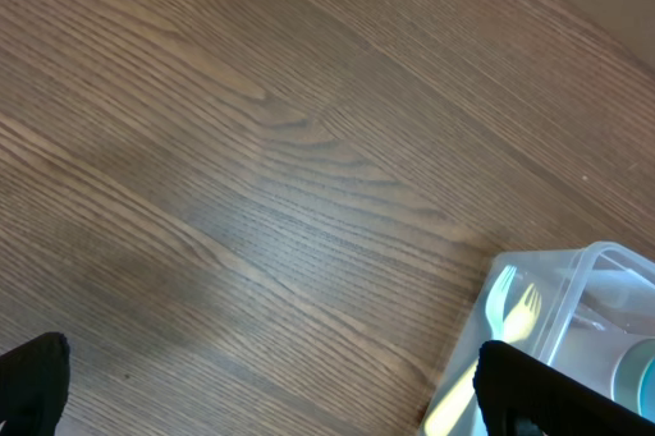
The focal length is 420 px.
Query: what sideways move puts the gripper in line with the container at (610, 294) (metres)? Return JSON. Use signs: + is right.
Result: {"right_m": 0.281}
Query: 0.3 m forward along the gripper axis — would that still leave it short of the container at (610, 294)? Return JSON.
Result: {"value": false}
